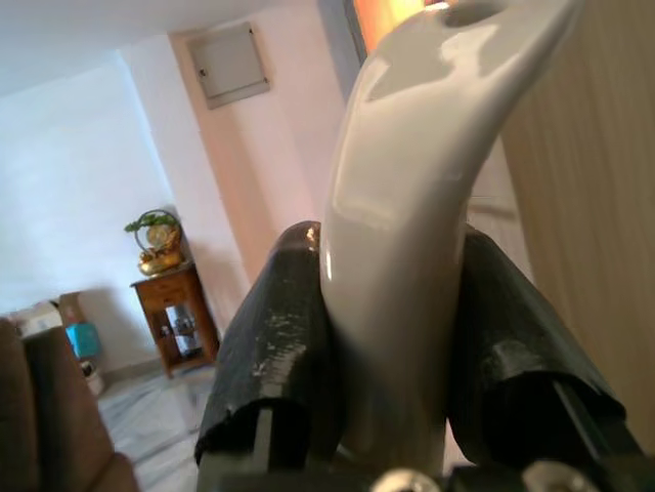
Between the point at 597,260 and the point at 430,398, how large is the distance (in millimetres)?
943

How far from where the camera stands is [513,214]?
0.888 m

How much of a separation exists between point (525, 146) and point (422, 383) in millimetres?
872

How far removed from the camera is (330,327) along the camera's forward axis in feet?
0.217

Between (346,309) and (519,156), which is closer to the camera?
(346,309)

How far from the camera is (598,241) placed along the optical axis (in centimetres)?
83.6

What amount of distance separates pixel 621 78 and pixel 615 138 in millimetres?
113

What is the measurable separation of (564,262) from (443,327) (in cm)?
91.7

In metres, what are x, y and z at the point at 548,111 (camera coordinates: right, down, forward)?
(0.431, -0.255, 0.805)

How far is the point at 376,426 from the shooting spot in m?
0.068

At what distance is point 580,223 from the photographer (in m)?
0.834

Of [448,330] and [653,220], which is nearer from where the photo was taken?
[448,330]

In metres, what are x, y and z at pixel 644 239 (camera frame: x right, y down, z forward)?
(0.636, -0.005, 0.828)

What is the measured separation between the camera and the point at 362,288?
62 millimetres

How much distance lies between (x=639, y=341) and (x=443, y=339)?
3.416ft

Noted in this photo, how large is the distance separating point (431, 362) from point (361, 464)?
2.3 centimetres

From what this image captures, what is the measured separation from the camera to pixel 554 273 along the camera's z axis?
0.853 m

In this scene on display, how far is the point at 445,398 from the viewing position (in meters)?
0.067

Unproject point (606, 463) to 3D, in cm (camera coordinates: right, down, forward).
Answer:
(4.4, 3.5, 6.6)

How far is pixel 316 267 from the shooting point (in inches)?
2.76
